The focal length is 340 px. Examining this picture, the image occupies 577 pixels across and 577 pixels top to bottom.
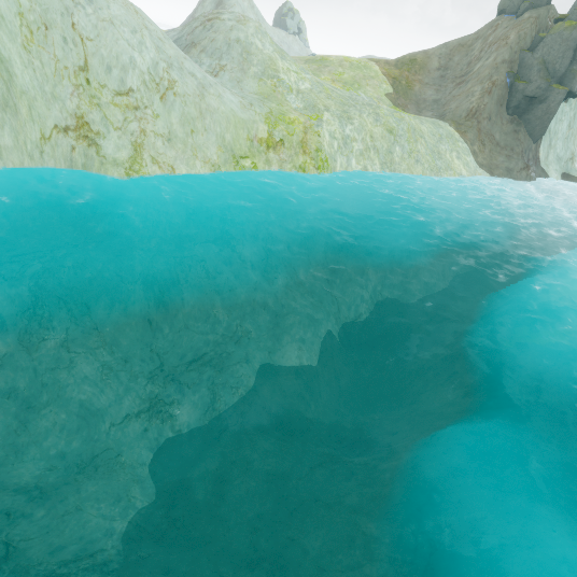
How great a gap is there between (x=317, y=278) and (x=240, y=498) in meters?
12.5

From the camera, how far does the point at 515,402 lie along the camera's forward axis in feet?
45.2

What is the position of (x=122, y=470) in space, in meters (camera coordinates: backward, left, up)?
(-13.24, 6.21, -6.78)

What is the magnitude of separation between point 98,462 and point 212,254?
992 cm

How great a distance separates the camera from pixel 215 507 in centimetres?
1289

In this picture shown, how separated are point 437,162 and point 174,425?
28450 millimetres

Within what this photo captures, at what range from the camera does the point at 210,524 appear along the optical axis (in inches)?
489

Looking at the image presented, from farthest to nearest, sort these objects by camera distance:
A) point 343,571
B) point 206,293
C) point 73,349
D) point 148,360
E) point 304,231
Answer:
point 304,231 > point 206,293 > point 148,360 > point 73,349 > point 343,571

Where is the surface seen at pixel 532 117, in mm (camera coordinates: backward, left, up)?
(-34077, -24853, 17447)

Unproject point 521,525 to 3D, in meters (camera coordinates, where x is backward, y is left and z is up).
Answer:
(-8.67, -5.78, -5.86)

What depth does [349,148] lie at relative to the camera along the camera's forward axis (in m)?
25.5

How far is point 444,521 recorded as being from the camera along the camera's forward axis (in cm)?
974

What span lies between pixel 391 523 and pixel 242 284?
11859 mm

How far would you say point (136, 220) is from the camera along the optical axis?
16.7 metres

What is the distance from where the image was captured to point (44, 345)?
549 inches

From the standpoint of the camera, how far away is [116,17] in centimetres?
1726

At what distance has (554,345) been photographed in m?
14.7

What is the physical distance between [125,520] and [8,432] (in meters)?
5.42

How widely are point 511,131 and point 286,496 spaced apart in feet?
130

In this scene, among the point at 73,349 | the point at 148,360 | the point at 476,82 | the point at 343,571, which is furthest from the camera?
the point at 476,82

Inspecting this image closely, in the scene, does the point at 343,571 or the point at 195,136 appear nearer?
the point at 343,571

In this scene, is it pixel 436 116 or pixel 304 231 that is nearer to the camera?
pixel 304 231
